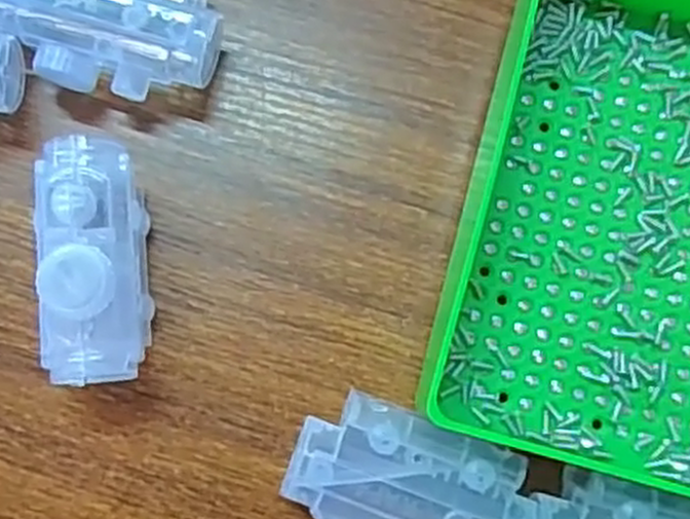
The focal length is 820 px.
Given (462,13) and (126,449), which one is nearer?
(126,449)

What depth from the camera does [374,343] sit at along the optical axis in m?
0.26

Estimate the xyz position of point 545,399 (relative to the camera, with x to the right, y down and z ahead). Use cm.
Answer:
(5.8, 4.1, 25.0)

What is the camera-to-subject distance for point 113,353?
0.22 meters

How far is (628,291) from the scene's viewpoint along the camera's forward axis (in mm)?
256

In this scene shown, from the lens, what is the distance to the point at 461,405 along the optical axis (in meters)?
0.25

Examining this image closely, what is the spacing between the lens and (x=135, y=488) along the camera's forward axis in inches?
9.71

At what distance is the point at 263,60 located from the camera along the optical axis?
0.887 feet

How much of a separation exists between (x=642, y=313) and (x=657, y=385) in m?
0.02

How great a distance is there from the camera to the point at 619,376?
0.25 m

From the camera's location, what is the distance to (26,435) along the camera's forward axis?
24.6cm

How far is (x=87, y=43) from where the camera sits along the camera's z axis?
243mm

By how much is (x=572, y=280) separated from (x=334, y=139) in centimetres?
8.6

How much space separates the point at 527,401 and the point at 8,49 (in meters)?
0.19

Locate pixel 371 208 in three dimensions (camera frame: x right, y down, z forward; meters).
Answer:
(0.008, -0.017, 0.267)

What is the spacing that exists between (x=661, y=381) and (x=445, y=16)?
0.440 feet

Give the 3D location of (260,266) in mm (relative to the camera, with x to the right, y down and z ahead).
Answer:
(-28, 2, 261)

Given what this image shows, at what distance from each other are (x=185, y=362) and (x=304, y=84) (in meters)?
0.10

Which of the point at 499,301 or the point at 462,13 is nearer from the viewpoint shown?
the point at 499,301

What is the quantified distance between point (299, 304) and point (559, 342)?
79 mm
